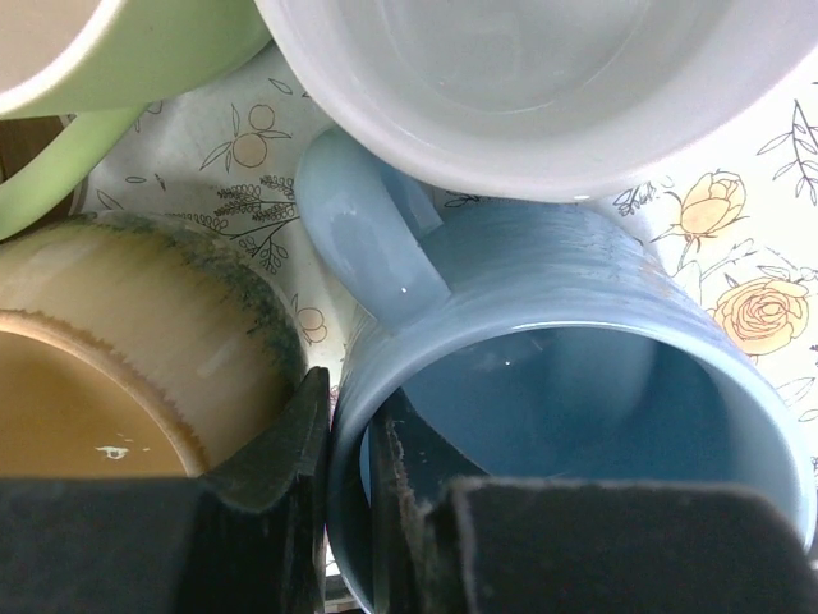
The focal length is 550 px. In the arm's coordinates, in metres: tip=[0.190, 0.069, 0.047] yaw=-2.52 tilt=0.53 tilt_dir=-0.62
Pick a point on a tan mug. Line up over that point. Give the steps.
Tan mug: at (99, 358)
Going straight down, the gripper lands at: (377, 317)
Offset right in the picture ≈ -0.041 m
Offset up in the picture ≈ 0.025 m (measured parallel to the ground, though from here the point appears below the landing spot)
Picture right, in the arm's axes = (cos(yaw), sin(yaw)) = (cos(-2.52), sin(-2.52)) = (-0.813, -0.582)
Picture up, in the arm's axes = (-sin(yaw), cos(yaw)) = (0.582, -0.813)
Move = offset right * picture right + offset up * picture up = -0.041 * (-0.813, -0.582) + 0.025 * (0.582, -0.813) = (0.048, 0.004) m
Target = tip + move = (0.190, 0.069) + (0.048, 0.004) = (0.238, 0.073) m
Distance to move = sqrt(0.048^2 + 0.004^2) = 0.048 m
Already lined up (within 0.02 m)? 0.048 >= 0.02, so no
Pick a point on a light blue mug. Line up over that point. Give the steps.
Light blue mug: at (557, 358)
Going straight down, the gripper lands at: (377, 317)
Offset right in the picture ≈ 0.059 m
Offset up in the picture ≈ -0.007 m
Picture right, in the arm's axes = (cos(yaw), sin(yaw)) = (cos(-2.52), sin(-2.52)) = (-0.813, -0.582)
Picture up, in the arm's axes = (-sin(yaw), cos(yaw)) = (0.582, -0.813)
Move = offset right * picture right + offset up * picture up = 0.059 * (-0.813, -0.582) + (-0.007) * (0.582, -0.813) = (-0.052, -0.029) m
Target = tip + move = (0.190, 0.069) + (-0.052, -0.029) = (0.138, 0.040) m
Distance to move = sqrt((-0.052)^2 + (-0.029)^2) = 0.060 m
Already lined up (within 0.02 m)? 0.060 >= 0.02, so no
